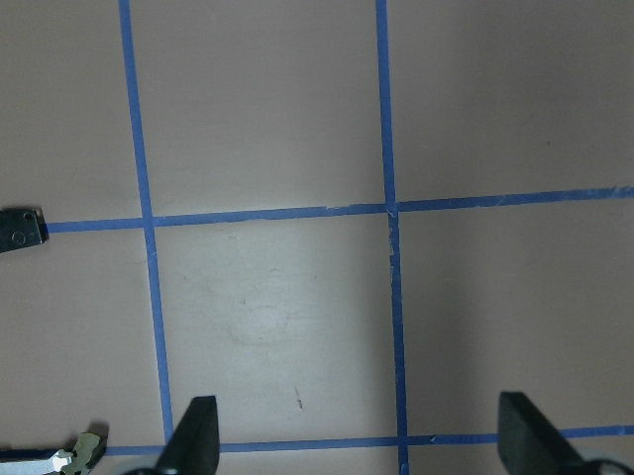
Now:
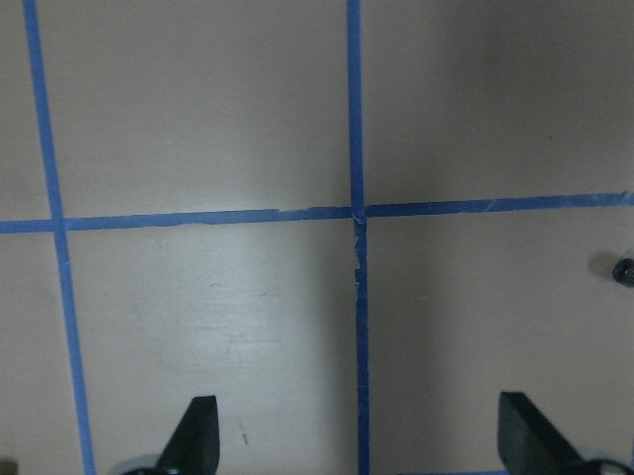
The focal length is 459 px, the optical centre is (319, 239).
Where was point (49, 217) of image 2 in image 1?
[140, 215]
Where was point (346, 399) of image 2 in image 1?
[384, 367]
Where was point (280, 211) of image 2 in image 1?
[327, 208]
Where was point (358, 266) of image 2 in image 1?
[392, 253]
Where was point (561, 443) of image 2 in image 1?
on the gripper
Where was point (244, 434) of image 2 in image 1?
[298, 399]
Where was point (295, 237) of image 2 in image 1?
[340, 229]
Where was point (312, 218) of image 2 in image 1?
[354, 213]
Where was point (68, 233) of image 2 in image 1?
[156, 228]
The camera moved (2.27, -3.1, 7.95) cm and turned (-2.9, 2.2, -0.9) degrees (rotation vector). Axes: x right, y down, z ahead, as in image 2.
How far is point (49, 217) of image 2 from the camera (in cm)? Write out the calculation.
Match in image 1: (140, 215)
Lens distortion: small
Without the rotation = (140, 215) rotated by (2.9, -2.2, 0.9) degrees = (119, 188)
Shift in x = 119 - 49 = 70 px
Pixels from centre = 119 - 319 = -200 px
Depth = (focal length * move right - pixels from centre * move ahead) / shift = (459 * 2.27 - (-200) * 7.95) / 70 = (1041.93 - (-1590)) / 70 = 2631.93 / 70 = 37.6 cm
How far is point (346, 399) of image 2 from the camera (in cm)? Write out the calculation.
Match in image 1: (384, 367)
Lens distortion: small
Without the rotation = (384, 367) rotated by (2.9, -2.2, 0.9) degrees = (364, 343)
Shift in y = 343 - 399 = -56 px
Pixels from centre = 343 - 239 = 104 px
Depth = (focal length * move down - pixels from centre * move ahead) / shift = (459 * (-3.1) - 104 * 7.95) / (-56) = (-1422.9 - 826.8) / (-56) = -2249.7 / (-56) = 40.2 cm
